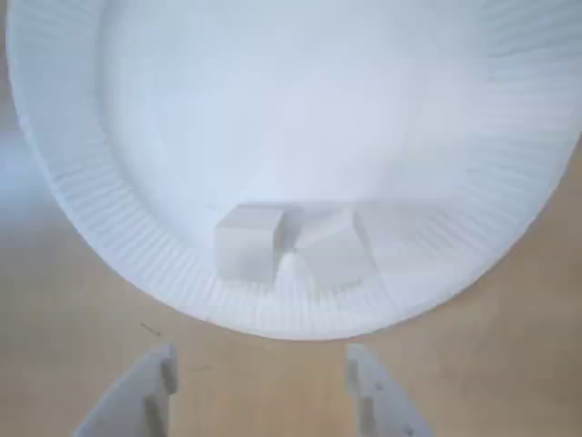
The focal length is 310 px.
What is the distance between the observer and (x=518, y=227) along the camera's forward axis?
10.9cm

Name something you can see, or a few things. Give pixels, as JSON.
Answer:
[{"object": "plate", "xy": [82, 182]}]
